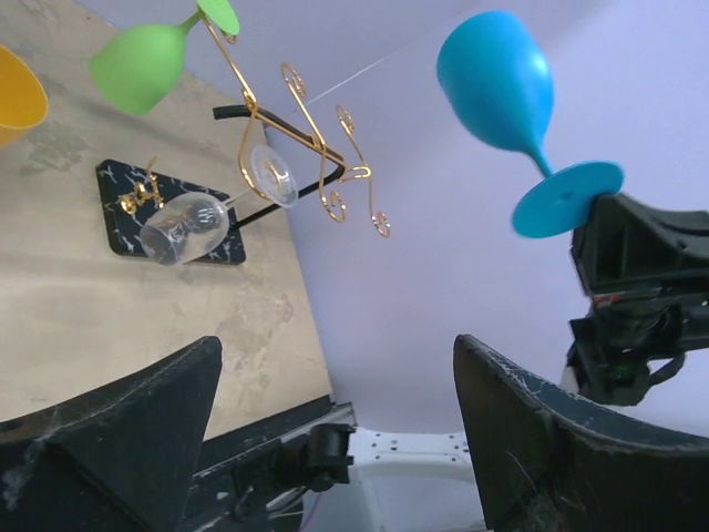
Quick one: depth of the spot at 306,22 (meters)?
0.852 meters
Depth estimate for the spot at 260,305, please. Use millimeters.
830 millimeters
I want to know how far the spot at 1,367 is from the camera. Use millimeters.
425 millimeters
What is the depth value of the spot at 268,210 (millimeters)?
771 millimeters
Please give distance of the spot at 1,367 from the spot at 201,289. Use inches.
11.9 inches
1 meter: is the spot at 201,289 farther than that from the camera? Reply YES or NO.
NO
